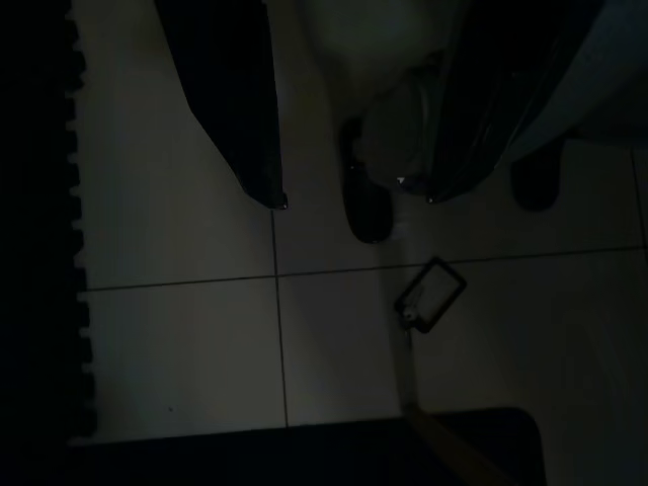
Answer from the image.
**Question:** please estimate depth for the surface at (85, 69)
(in inches)
**Answer:** 25.2 inches

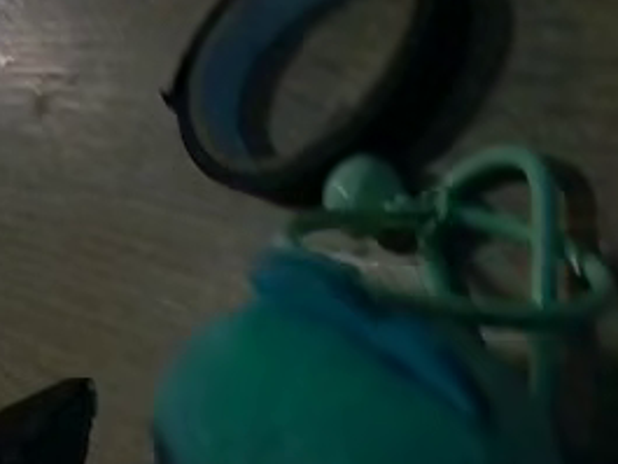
**Question:** please estimate depth for the surface at (24, 243)
(in inches)
**Answer:** 8.0 inches

